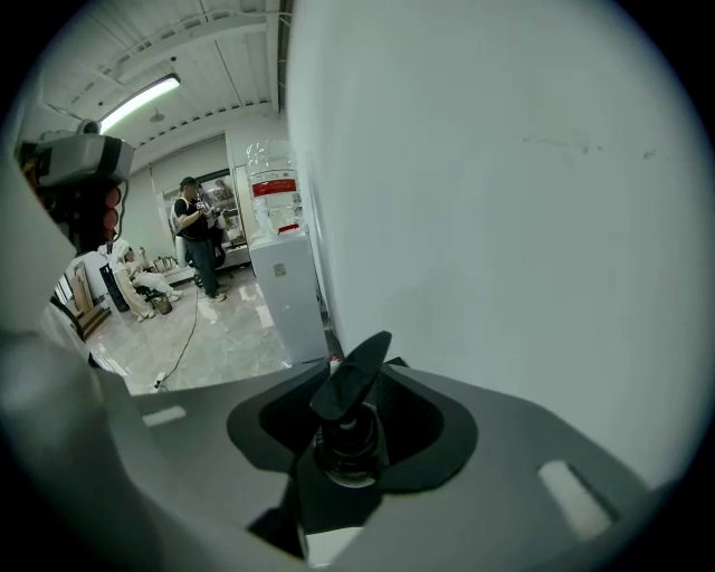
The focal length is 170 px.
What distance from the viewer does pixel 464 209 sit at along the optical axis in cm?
11.8

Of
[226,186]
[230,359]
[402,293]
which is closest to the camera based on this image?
[402,293]

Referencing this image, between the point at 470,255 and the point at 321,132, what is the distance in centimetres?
57.1

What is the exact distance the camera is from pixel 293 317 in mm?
932

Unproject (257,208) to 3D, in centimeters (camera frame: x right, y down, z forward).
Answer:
(-47.0, -35.4, 68.8)

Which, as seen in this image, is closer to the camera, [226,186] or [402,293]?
[402,293]

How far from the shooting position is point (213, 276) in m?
2.019

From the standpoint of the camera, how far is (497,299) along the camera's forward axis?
0.111 m

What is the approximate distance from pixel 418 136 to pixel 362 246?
235 mm

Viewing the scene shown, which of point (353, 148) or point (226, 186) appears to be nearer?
point (353, 148)

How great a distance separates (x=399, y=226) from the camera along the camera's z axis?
0.212m

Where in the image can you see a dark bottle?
(349, 438)

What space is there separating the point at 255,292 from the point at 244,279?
0.628 metres

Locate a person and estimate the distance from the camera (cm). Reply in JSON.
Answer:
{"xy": [202, 239], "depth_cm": 182.0}

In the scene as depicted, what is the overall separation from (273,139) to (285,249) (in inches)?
113.53

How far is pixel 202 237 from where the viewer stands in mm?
1819

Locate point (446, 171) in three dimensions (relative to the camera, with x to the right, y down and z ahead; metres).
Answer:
(0.076, -0.096, 0.120)

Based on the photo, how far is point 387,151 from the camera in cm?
18.2

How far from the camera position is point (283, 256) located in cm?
76.2
